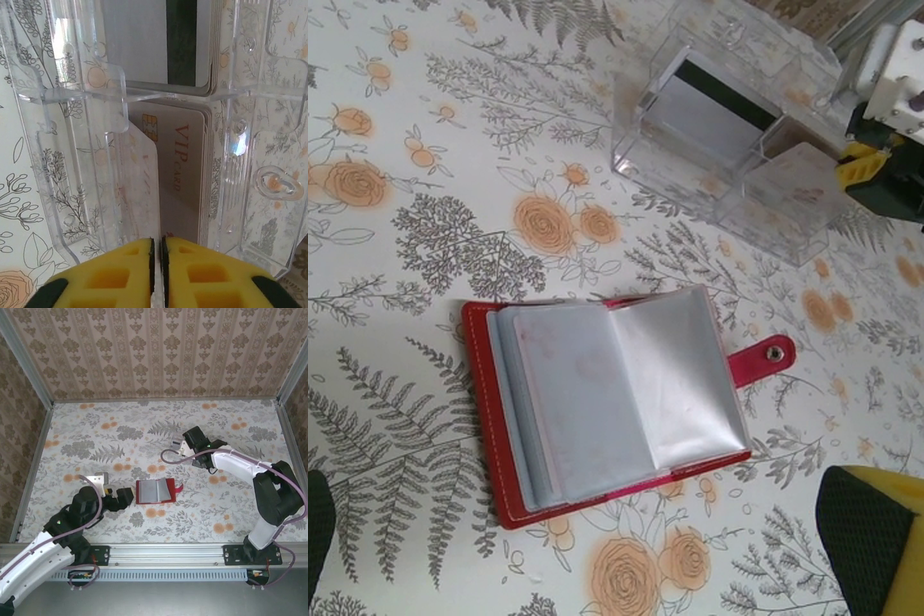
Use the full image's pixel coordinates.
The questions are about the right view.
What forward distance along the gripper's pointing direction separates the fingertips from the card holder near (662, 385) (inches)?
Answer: The card holder near (662, 385): 6.3 in.
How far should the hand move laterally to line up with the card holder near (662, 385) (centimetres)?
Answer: For the card holder near (662, 385): 5.2 cm to the right.
